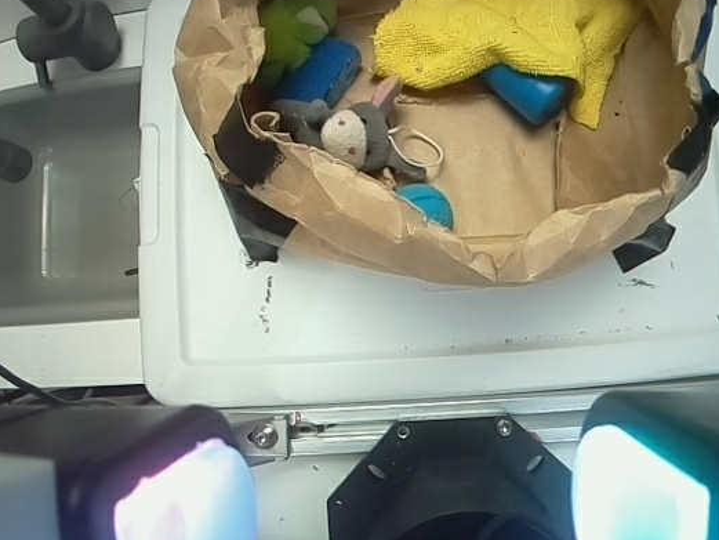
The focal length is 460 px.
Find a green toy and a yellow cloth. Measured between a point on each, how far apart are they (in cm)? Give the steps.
Green toy: at (294, 18), depth ≈ 26.6 cm
Yellow cloth: at (507, 18), depth ≈ 26.2 cm
Gap across the image ≈ 12.6 cm
Depth gap = 26.6 - 26.2 = 0.4 cm
Straight-line distance = √(gap across the image² + depth gap²) = √(12.6² + 0.4²) = 12.6 cm
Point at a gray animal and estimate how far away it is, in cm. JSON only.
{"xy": [344, 133], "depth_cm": 24.3}
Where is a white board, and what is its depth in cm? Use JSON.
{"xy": [458, 336], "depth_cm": 28.5}
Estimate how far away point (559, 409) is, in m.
0.28
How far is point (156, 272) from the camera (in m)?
0.30
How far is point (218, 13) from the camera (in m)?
0.20
